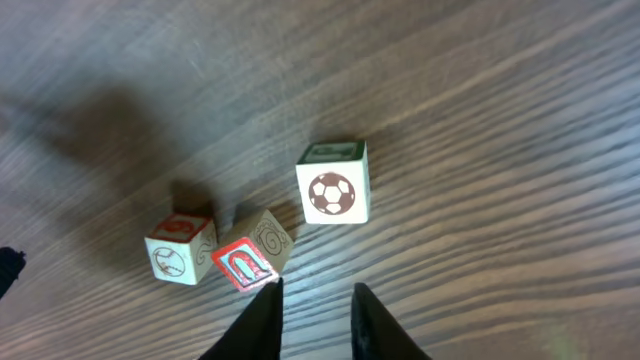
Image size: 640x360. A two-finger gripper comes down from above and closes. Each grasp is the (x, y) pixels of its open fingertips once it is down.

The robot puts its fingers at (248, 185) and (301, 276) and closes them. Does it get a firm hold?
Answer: Yes

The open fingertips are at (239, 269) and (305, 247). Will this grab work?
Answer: Yes

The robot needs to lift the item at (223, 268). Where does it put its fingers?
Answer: [[222, 199], [286, 283]]

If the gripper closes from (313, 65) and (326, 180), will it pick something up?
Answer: No

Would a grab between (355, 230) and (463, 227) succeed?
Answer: No

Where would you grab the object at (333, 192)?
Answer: [[289, 175], [392, 174]]

